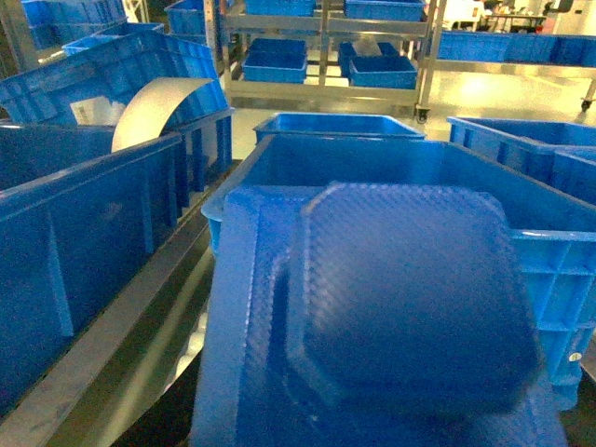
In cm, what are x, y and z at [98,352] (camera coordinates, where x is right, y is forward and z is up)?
(-18.7, 33.3, -10.9)

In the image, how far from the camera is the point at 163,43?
66.3 cm

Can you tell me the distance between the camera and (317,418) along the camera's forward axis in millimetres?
60

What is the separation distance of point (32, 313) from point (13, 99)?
1.717 ft

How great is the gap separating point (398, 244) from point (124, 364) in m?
0.359

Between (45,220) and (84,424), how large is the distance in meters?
0.167

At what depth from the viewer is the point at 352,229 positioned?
64mm

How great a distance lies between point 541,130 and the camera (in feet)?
3.418

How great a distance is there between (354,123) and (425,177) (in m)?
0.447

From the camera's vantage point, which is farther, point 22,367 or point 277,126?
point 277,126

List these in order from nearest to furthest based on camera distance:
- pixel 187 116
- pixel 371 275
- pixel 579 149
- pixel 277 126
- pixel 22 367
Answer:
pixel 371 275, pixel 22 367, pixel 579 149, pixel 187 116, pixel 277 126

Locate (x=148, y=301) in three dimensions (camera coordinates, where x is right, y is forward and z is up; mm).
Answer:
(-173, 408, -77)

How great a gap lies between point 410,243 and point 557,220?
34.9cm

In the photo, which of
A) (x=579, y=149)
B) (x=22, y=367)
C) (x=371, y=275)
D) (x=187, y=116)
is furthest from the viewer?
(x=187, y=116)

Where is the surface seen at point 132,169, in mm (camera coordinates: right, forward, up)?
(-215, 461, 77)

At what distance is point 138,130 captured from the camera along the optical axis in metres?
0.565

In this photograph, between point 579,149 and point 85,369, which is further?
point 579,149

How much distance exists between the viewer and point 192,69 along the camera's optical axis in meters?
0.803

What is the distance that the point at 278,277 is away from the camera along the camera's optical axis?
0.241 ft

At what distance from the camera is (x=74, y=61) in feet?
2.014

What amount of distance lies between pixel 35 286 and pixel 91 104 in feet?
1.497

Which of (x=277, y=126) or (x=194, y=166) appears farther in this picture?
(x=277, y=126)

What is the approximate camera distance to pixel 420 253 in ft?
0.209
